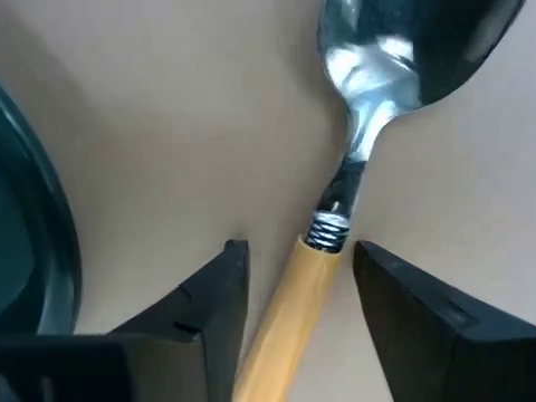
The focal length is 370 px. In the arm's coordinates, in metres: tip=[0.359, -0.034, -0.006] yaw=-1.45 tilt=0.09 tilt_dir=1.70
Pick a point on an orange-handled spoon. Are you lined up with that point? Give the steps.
Orange-handled spoon: at (312, 278)
Going straight down, the gripper lands at: (313, 262)
Error right in the picture: about -0.001 m
Error up in the picture: about 0.001 m
Picture right, in the arm's axes = (cos(yaw), sin(yaw)) = (cos(-1.45), sin(-1.45)) = (0.121, -0.993)
Picture up, in the arm's axes = (-sin(yaw), cos(yaw)) = (0.993, 0.121)
Move = error right * picture right + error up * picture up = -0.001 * (0.121, -0.993) + 0.001 * (0.993, 0.121) = (0.001, 0.001) m
New position = tip + move = (0.359, -0.034) + (0.001, 0.001) = (0.360, -0.033) m
Distance to move = sqrt(0.001^2 + 0.001^2) = 0.001 m
Lined up (within 0.02 m)? 0.001 < 0.02, so yes
